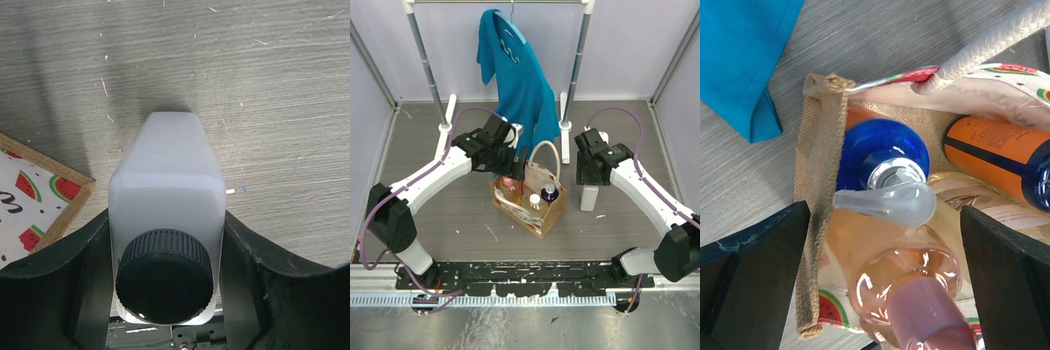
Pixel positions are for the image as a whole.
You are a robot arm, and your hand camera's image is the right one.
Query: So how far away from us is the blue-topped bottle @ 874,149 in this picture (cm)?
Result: 14 cm
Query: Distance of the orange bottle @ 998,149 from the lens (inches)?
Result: 9 in
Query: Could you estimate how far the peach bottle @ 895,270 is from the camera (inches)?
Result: 5 in
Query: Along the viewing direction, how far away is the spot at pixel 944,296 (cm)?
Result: 13 cm
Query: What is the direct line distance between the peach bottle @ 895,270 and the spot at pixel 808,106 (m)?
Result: 0.17 m
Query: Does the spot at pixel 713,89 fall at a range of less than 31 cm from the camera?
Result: yes
